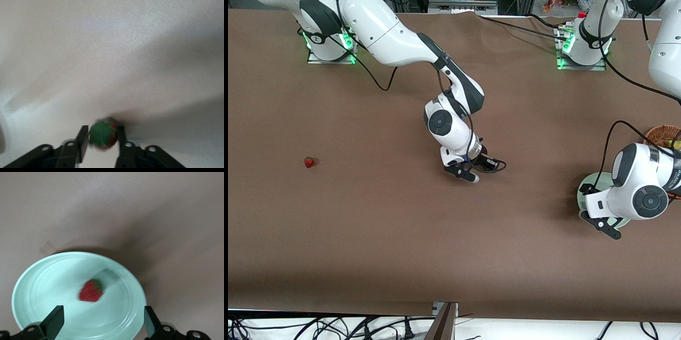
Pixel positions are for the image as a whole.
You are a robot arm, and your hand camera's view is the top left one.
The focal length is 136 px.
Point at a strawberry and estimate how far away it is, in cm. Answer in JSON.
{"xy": [102, 135], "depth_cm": 13.2}
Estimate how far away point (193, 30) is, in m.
0.100
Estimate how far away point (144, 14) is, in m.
0.111
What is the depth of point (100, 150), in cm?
13.2
